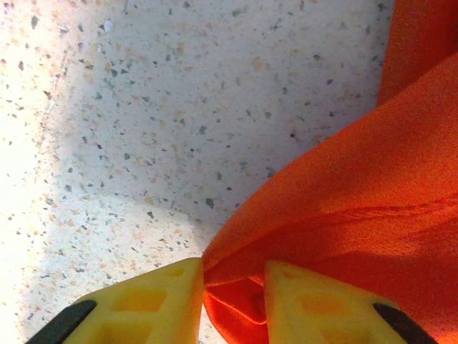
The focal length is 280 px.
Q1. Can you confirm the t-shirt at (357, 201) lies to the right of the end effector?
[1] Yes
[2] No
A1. 1

